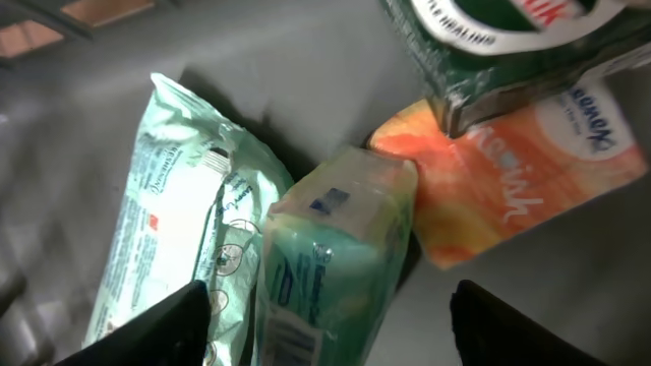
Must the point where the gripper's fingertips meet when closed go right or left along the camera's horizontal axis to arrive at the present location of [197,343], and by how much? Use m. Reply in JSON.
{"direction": "left", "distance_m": 0.036}

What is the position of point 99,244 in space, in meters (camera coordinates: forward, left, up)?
(0.148, 0.104, -0.028)

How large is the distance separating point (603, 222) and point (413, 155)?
3.29 inches

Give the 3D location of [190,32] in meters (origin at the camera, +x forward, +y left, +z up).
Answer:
(0.128, 0.054, 0.059)

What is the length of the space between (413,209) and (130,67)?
0.12 metres

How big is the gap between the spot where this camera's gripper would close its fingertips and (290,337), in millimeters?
19

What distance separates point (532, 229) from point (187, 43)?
0.15 metres

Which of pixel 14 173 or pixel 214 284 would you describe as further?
pixel 14 173

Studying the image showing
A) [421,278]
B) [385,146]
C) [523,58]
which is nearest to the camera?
[523,58]

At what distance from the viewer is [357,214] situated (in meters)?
0.07

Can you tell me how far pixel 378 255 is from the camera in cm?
6.6

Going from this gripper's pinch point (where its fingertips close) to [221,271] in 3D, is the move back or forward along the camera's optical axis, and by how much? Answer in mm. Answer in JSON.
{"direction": "forward", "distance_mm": 20}

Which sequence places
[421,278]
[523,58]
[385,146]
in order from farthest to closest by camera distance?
[421,278] → [385,146] → [523,58]

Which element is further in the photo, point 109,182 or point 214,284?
point 109,182

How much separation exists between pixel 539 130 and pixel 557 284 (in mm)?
68

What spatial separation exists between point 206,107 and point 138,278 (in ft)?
0.22

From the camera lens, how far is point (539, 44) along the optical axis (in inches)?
3.21

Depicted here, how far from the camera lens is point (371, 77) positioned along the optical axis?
0.13 m

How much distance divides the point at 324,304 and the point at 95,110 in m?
0.13

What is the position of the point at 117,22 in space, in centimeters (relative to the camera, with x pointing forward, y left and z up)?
(11.7, 7.5, 5.7)

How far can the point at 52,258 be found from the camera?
0.15 m

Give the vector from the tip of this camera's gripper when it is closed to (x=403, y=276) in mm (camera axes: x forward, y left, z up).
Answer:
(41, -32, -4)

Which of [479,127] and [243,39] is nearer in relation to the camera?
[479,127]

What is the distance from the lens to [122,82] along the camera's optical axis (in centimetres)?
13.6

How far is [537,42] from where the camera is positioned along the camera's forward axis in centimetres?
8.2

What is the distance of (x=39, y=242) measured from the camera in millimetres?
150

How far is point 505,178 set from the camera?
10.3 cm
